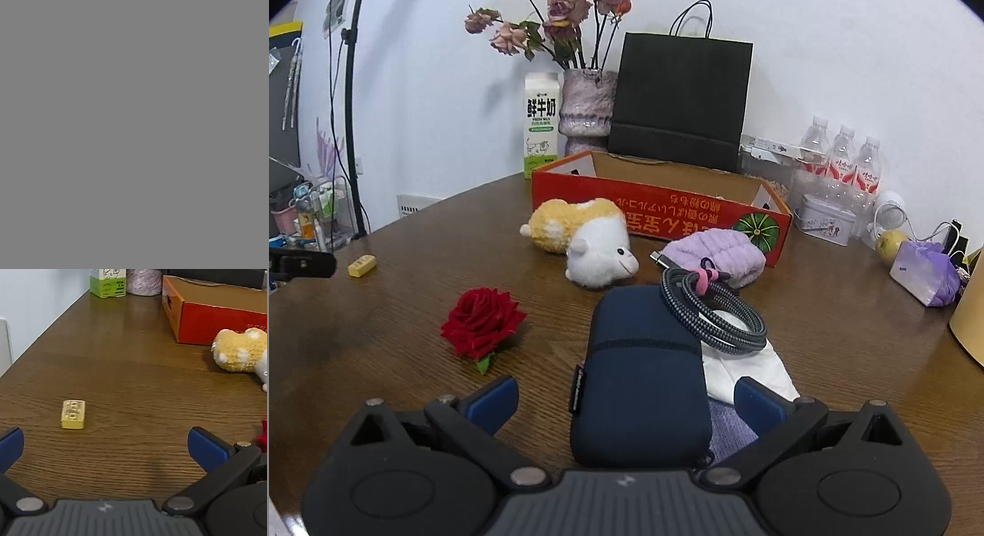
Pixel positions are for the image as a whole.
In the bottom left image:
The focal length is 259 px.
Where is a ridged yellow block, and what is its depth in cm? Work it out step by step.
Location: (73, 414)
Edges: (60, 413), (84, 415)
Size in pixels = sqrt((84 - 60)^2 + (415 - 413)^2) = 24 px
Physical size: about 2.3 cm
Depth = focal length * physical size / size in pixels = 259 * 2.3 / 24 = 24.8 cm
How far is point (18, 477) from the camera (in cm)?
18.9
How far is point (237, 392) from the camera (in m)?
0.30
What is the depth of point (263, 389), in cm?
29.5
